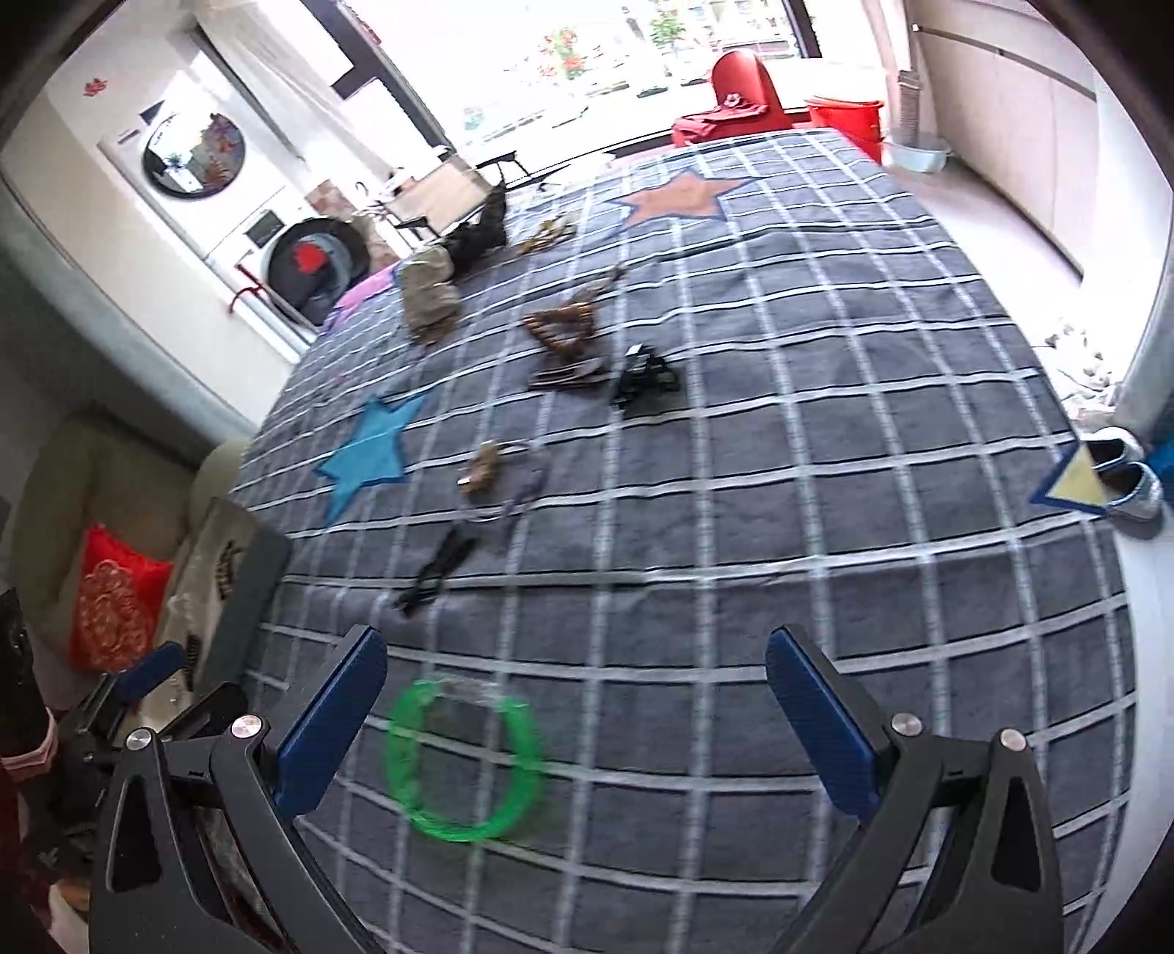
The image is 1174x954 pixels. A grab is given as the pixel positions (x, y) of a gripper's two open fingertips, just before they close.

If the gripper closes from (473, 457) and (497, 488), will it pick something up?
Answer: Yes

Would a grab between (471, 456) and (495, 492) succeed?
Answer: Yes

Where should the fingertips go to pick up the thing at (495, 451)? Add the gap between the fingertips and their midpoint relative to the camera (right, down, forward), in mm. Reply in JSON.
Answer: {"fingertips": [[473, 446], [511, 488]], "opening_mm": 48, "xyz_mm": [-45, -19, 243]}

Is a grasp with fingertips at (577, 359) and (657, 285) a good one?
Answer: No

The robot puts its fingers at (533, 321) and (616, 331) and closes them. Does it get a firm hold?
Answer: Yes

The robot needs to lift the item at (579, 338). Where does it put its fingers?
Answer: [[524, 374], [602, 299]]

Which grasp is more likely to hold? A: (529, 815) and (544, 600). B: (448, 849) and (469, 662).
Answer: B

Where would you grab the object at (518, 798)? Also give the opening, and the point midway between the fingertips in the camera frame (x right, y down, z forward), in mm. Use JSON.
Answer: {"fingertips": [[463, 855], [464, 658]], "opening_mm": 90, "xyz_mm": [-47, 108, 164]}

